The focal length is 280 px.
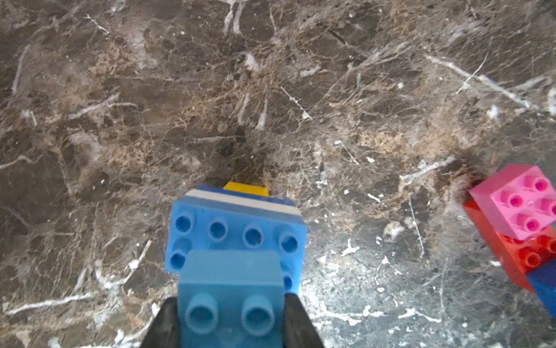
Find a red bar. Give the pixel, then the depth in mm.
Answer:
(508,249), 225 mm

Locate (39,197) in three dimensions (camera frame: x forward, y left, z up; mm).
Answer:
(212, 206, -20)

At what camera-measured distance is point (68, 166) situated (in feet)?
0.70

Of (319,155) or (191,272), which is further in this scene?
(319,155)

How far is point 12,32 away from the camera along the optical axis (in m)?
0.20

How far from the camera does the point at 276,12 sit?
0.708ft

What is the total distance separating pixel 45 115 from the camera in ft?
0.68

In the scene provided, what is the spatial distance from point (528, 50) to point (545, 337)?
0.20m

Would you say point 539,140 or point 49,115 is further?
point 539,140

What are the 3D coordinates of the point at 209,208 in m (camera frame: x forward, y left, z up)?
(0.127, 0.032, -0.015)

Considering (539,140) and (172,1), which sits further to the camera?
(539,140)

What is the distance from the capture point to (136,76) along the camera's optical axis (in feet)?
0.69

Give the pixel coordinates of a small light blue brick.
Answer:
[231,317]

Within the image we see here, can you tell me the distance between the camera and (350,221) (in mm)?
234

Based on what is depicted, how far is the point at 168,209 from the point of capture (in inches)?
8.76

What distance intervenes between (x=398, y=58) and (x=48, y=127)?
289 millimetres

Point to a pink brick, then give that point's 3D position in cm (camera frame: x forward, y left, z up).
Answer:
(519, 201), at (19.7, -14.2, -1.4)

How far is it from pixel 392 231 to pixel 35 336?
311mm

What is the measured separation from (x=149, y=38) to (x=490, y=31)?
26.1cm

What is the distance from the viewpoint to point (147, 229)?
22.2 cm
